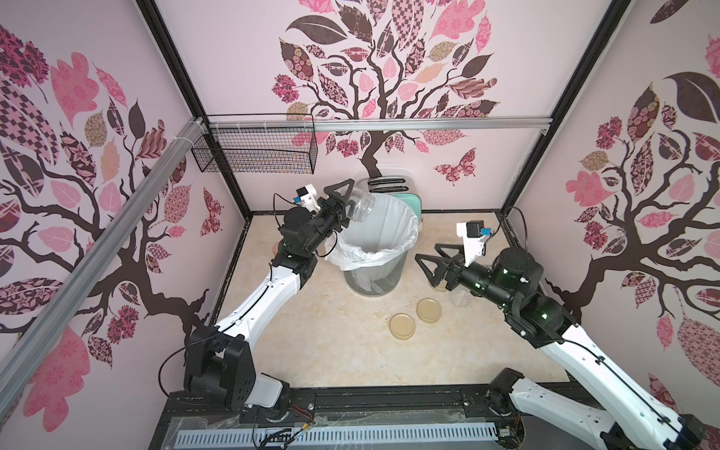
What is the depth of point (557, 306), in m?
0.483
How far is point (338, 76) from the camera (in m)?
0.841
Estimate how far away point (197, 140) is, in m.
0.854
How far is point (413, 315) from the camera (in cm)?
92.5
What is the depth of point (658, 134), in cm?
63.0
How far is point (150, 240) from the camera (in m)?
0.721
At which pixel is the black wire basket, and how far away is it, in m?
(248, 143), 0.962 m
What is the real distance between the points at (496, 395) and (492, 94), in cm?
89.0
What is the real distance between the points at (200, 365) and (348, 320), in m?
0.539
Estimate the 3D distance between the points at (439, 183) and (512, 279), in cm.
77.6
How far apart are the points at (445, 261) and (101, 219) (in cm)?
73.1
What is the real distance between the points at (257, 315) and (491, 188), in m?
1.111
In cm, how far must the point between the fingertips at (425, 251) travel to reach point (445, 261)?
10.3
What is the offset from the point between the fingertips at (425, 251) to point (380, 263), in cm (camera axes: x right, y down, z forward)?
-10.0, 3.9, 11.8
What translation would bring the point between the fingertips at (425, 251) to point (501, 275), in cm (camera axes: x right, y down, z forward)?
10.1, 3.5, -15.5
